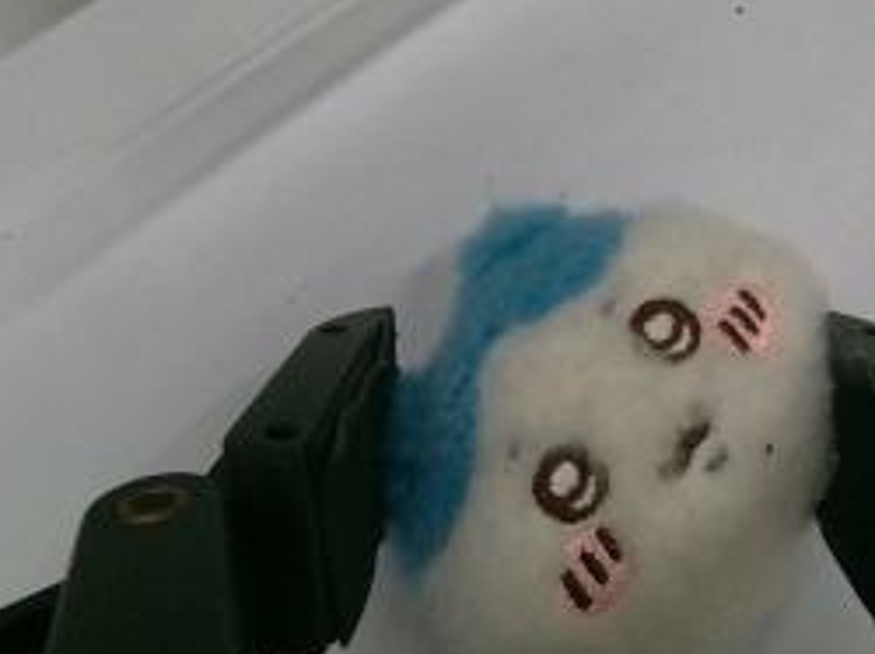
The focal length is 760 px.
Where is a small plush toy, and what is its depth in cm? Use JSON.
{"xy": [610, 456], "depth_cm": 7.4}
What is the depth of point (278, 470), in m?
0.070
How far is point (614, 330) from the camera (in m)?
0.077
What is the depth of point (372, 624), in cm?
11.3
